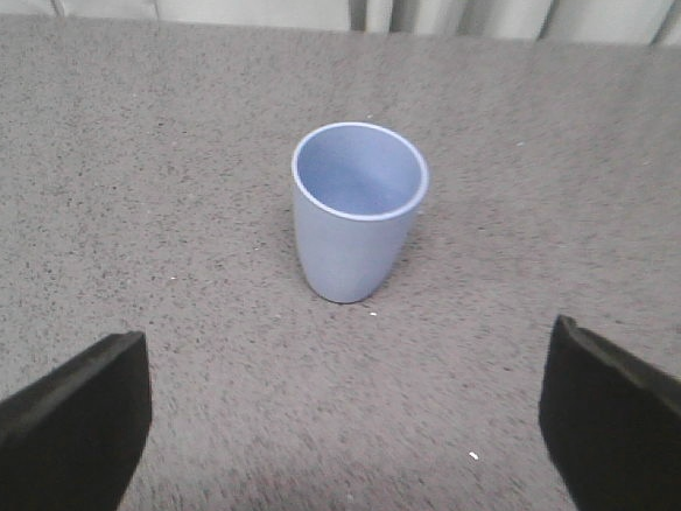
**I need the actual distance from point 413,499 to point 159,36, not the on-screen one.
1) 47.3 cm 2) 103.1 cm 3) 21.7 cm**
1

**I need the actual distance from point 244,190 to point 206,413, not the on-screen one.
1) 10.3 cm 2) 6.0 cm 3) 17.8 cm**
3

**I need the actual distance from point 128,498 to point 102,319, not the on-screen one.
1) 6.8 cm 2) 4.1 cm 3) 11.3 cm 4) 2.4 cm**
3

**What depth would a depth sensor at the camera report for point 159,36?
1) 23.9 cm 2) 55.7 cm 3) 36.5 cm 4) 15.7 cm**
2

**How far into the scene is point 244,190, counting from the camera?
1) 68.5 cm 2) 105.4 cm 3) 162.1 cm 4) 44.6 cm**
4

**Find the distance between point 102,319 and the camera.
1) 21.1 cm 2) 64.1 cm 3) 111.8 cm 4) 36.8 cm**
4

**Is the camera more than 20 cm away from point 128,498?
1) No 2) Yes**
2

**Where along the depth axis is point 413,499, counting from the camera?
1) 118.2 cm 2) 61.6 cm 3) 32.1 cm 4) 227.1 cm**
3

